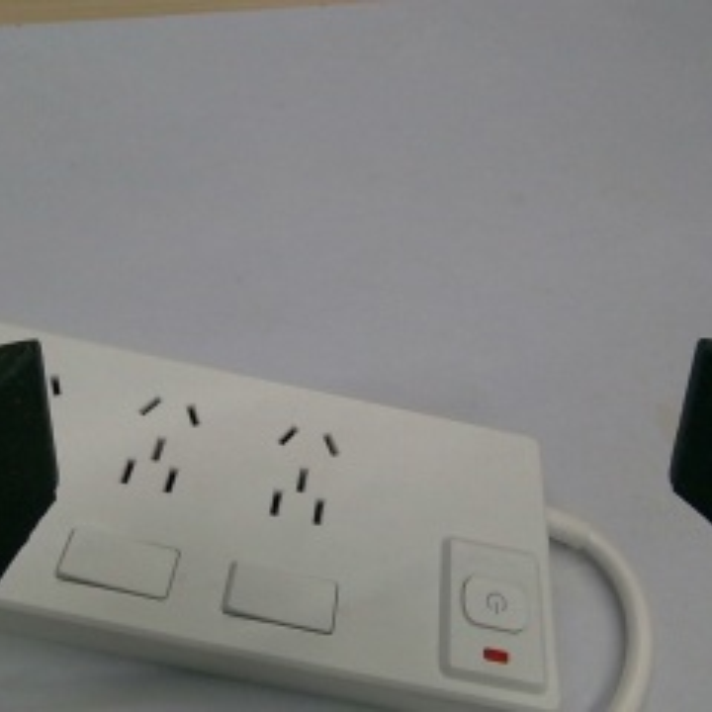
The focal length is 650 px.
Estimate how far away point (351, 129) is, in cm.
35.2
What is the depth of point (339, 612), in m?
0.171
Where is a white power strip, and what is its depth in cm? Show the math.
Location: (286, 541)
Edges: (169, 663), (231, 376)
Size in the image = sqrt((231 - 169)^2 + (663 - 376)^2) = 294 px
Actual size ≈ 8.6 cm
Distance from the camera = focal length * actual size / size in the image = 650 * 8.6 / 294 = 19.0 cm
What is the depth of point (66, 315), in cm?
24.9
